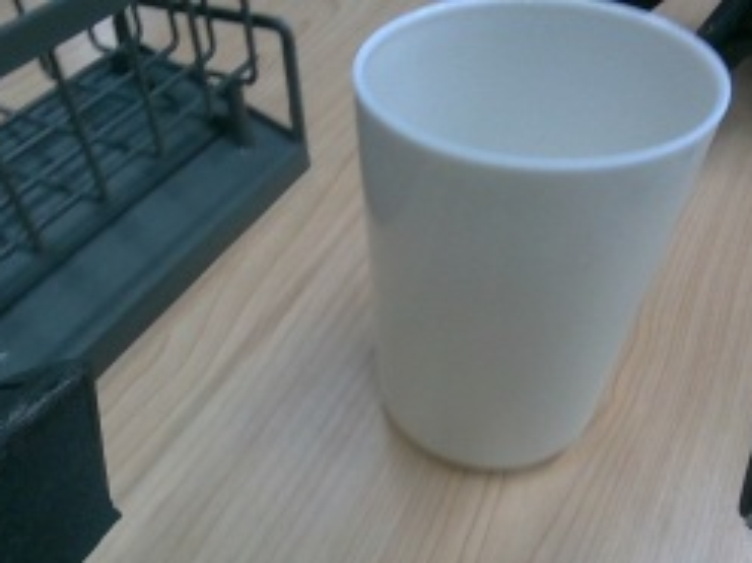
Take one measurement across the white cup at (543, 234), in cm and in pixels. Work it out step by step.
Actual size ~ 6.1 cm
Edge pixels: (369, 234), (671, 234)
Apparent size = 671 - 369 = 302 px
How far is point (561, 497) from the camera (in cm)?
18.3
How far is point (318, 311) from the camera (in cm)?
23.2
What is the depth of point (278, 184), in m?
0.272
